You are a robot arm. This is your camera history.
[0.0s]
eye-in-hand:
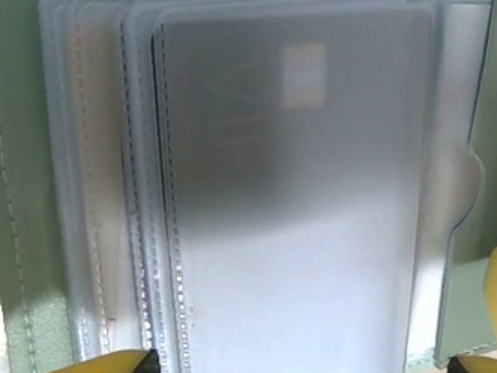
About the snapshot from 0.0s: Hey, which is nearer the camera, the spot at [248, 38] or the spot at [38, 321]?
the spot at [248, 38]
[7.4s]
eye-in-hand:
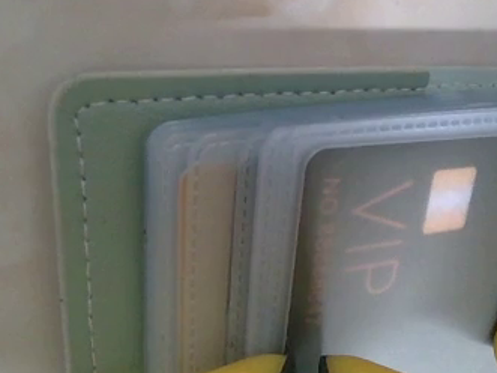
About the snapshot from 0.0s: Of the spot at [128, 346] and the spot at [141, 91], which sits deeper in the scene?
the spot at [128, 346]
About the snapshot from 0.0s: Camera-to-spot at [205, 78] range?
0.095 m
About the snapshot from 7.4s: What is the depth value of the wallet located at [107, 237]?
0.083 m
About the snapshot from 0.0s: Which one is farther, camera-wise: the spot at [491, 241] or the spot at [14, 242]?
the spot at [491, 241]
